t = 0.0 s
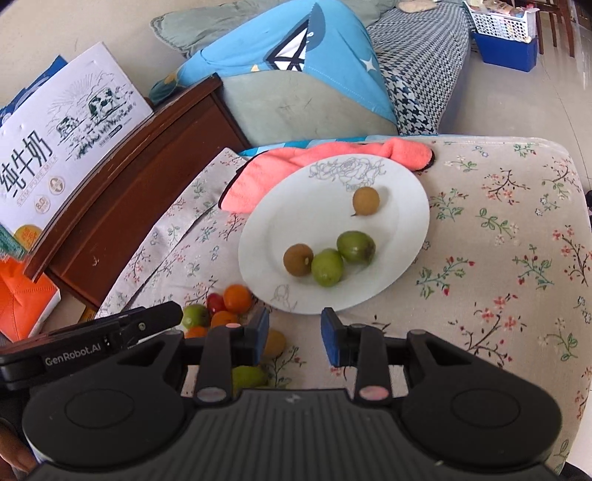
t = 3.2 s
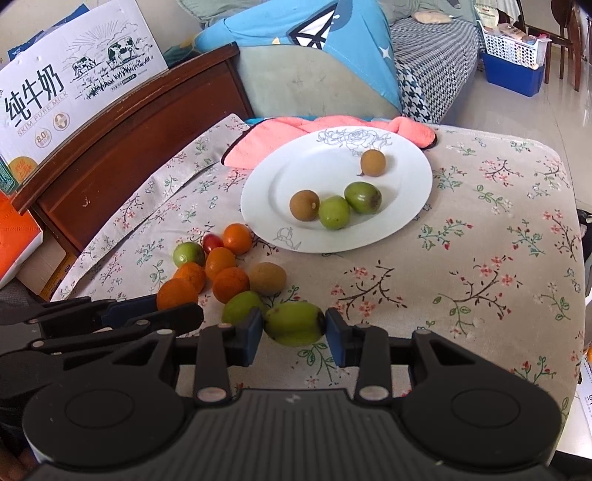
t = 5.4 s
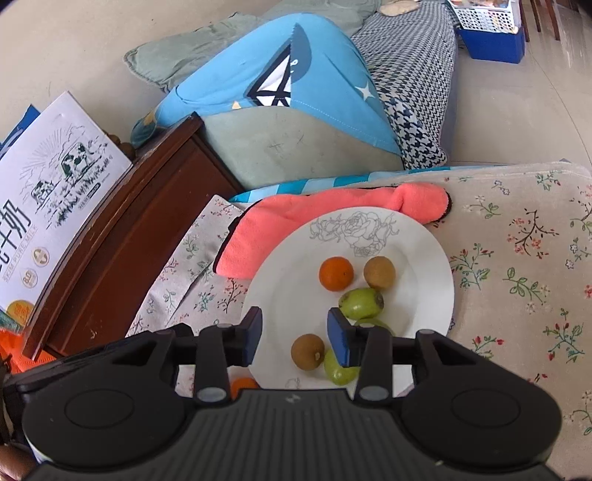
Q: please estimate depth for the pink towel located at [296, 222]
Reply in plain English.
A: Maybe 32.9 cm.
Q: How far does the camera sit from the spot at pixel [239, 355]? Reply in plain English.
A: Estimated at 9.0 cm.
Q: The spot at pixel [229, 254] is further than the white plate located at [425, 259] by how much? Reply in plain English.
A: The spot at pixel [229, 254] sits 13.8 cm further back.
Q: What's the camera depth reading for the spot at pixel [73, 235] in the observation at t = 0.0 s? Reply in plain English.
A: That's 33.4 cm.
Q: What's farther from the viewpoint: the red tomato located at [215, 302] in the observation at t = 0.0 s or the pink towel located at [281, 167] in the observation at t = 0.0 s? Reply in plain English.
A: Probably the pink towel.
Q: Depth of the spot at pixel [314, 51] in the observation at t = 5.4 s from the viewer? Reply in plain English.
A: Roughly 25.2 cm from the viewpoint.
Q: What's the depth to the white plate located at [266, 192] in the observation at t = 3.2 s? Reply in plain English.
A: Close to 30.5 cm.
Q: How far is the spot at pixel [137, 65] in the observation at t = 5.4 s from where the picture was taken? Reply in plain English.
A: I'd say 55.9 cm.
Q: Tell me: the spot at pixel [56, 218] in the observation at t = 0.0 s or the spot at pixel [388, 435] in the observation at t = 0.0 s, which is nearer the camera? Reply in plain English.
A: It's the spot at pixel [388, 435] in the observation at t = 0.0 s.
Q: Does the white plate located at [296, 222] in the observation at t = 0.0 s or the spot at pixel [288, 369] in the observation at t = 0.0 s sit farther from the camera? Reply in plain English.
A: The white plate located at [296, 222] in the observation at t = 0.0 s is the more distant one.
